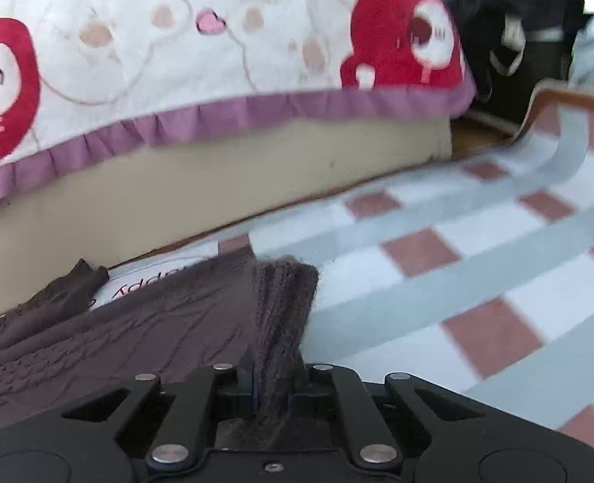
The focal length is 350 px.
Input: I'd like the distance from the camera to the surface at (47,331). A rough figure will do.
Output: 38 cm
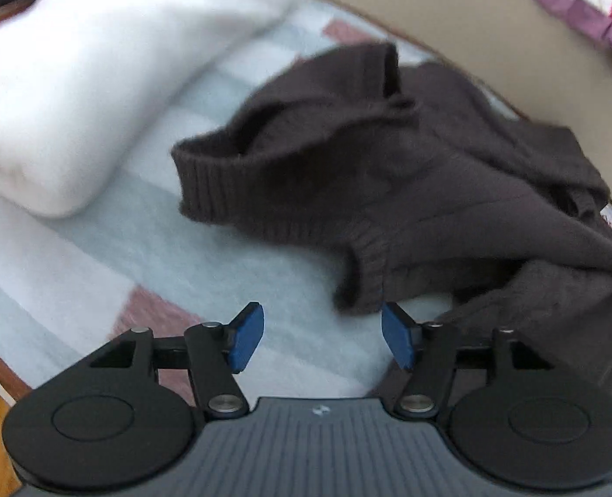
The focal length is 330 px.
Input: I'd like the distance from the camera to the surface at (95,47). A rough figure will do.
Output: 13 cm
